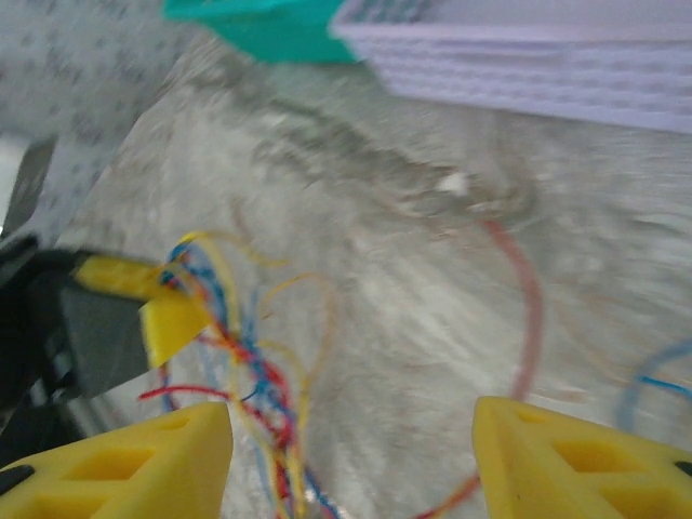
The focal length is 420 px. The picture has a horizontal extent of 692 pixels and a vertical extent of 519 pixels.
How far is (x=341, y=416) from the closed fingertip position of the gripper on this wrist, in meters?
0.185

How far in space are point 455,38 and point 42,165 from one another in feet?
0.704

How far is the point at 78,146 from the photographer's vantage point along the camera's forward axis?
0.625 m

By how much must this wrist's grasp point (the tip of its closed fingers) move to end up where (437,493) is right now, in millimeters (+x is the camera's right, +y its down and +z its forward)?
(46, 88, 127)

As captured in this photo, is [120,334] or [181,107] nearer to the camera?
[120,334]

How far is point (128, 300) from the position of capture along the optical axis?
189mm

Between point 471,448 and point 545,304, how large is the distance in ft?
0.284

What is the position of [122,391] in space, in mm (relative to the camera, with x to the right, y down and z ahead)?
(-209, 122, 389)

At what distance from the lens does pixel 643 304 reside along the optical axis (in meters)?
0.206

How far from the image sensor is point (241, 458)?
0.958 feet

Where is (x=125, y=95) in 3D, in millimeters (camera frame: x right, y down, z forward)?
(-342, -254, 646)

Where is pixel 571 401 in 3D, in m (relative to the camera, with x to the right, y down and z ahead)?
(0.110, 0.070, 0.206)

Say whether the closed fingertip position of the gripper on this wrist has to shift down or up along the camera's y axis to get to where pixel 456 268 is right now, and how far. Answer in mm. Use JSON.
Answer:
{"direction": "up", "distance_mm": 30}

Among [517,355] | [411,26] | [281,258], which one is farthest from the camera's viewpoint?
[281,258]

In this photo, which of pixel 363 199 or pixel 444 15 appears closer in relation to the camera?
pixel 363 199

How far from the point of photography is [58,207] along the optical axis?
634 millimetres

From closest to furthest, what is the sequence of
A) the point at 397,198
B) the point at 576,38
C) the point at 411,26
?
the point at 576,38
the point at 411,26
the point at 397,198

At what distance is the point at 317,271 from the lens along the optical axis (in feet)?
1.059

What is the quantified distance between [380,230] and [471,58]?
125mm

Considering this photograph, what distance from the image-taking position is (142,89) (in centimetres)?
65.9

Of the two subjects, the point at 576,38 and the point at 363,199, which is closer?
the point at 576,38

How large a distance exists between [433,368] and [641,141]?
17.6 cm

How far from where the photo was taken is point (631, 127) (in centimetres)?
24.2

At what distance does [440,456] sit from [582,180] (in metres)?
0.178

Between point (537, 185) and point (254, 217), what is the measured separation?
24.0 cm

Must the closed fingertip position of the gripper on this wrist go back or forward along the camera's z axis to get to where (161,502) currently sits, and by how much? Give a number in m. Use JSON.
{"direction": "back", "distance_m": 0.030}

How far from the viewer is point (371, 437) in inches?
9.87
